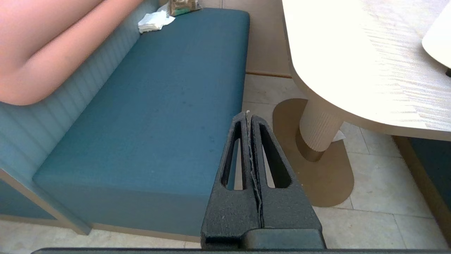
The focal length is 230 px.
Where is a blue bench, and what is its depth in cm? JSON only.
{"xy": [159, 106], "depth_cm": 74.8}
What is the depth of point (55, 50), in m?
0.547
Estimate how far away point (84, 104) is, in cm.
72.7
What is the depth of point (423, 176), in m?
1.091
